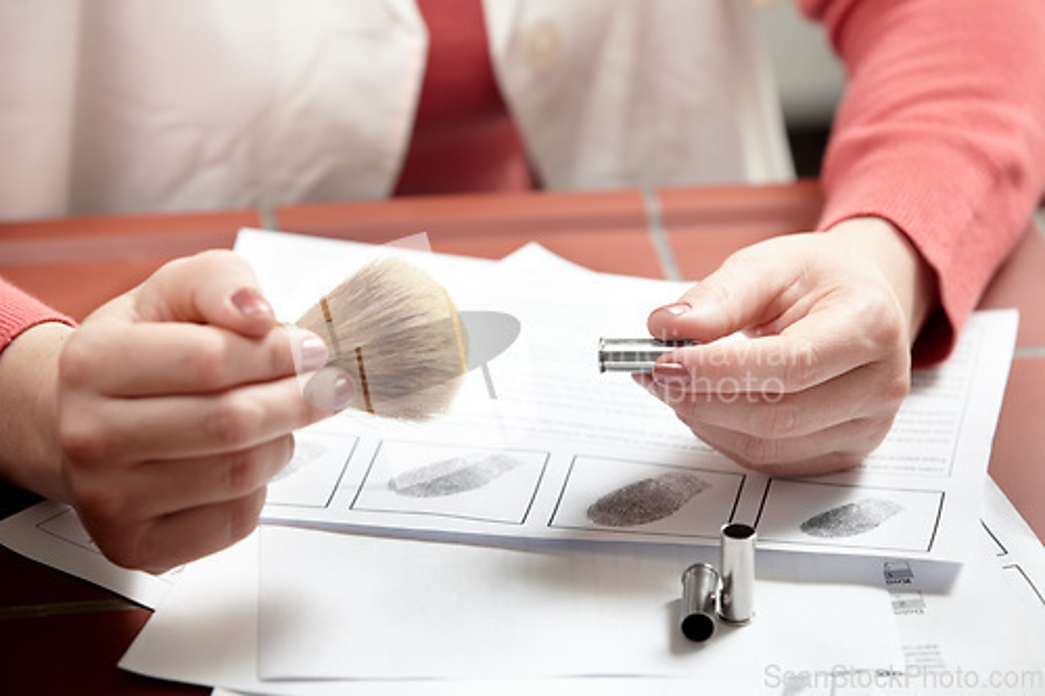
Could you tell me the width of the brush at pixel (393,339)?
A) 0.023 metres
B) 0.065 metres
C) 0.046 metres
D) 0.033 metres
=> C) 0.046 metres
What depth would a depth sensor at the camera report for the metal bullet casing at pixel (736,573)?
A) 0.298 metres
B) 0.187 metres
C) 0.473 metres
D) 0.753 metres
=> C) 0.473 metres
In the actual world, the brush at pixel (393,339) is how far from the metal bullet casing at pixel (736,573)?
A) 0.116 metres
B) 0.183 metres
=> A) 0.116 metres
